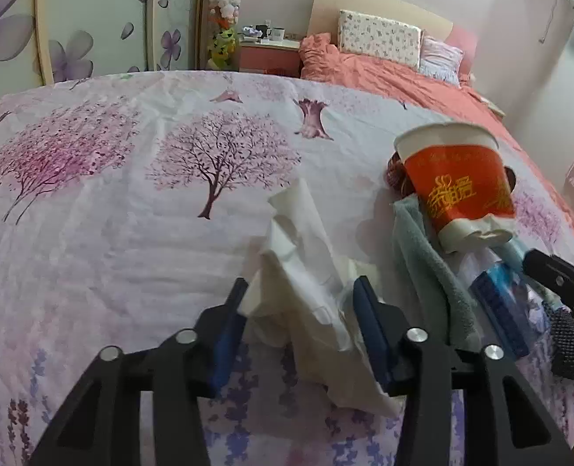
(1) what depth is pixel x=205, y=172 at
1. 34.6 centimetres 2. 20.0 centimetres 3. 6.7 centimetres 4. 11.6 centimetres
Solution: 2.
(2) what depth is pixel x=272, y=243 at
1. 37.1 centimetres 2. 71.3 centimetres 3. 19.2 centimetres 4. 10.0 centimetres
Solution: 4.
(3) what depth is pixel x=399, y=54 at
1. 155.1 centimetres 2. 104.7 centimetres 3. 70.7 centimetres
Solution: 1.
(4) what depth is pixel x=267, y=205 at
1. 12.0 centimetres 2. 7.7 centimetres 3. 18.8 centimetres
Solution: 3.
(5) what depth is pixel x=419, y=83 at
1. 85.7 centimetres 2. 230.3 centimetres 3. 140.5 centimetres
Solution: 3.
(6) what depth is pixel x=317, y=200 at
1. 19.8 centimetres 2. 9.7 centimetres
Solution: 1.
